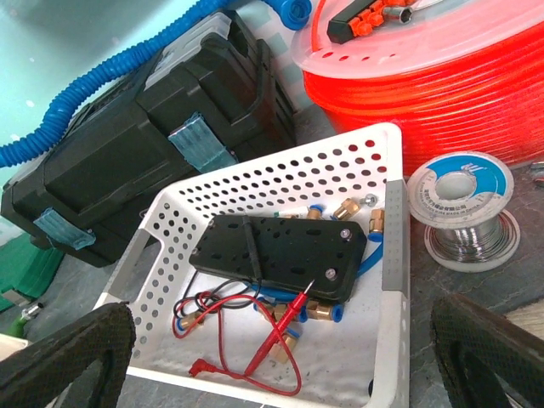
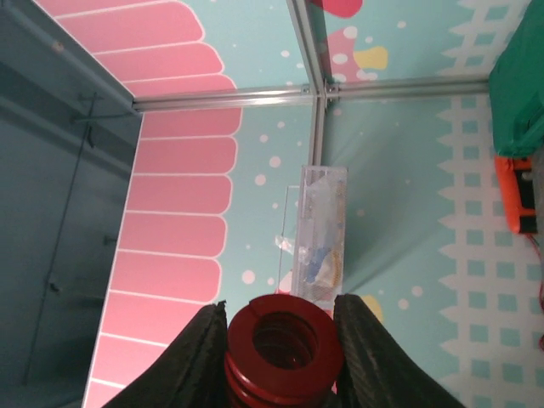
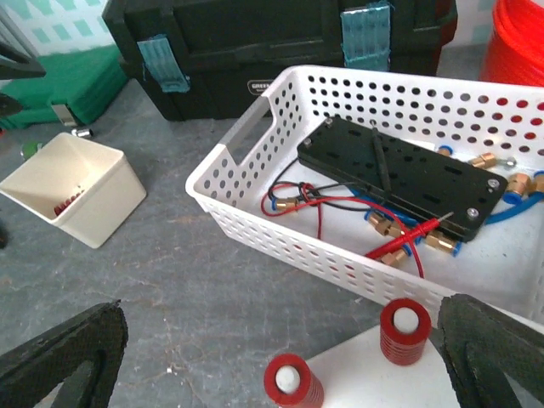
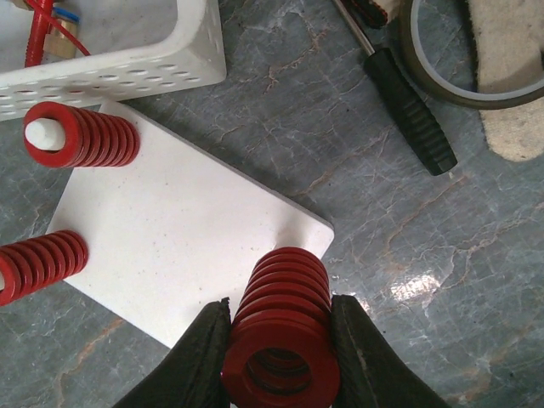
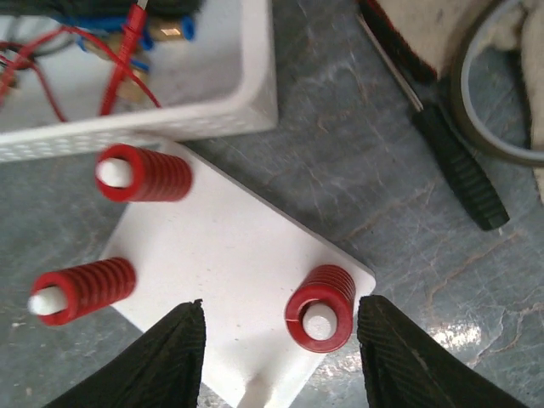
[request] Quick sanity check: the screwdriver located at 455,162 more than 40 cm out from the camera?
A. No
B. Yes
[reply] A
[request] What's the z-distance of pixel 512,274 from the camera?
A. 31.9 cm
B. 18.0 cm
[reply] B
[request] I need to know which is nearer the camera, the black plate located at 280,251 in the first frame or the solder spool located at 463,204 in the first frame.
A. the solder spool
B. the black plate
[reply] A
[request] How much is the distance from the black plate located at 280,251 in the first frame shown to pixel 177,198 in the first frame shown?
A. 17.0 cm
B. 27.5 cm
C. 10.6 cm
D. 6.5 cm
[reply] A
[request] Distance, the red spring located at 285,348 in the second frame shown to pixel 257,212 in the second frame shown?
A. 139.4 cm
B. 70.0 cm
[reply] B
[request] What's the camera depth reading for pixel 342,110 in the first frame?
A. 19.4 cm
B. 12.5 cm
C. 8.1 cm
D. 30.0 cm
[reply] D
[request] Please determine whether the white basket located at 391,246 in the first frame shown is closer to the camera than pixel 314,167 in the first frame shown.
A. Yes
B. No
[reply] A
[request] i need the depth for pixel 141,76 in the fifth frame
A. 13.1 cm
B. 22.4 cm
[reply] B
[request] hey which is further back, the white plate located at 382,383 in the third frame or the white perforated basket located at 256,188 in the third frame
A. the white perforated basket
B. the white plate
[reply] A
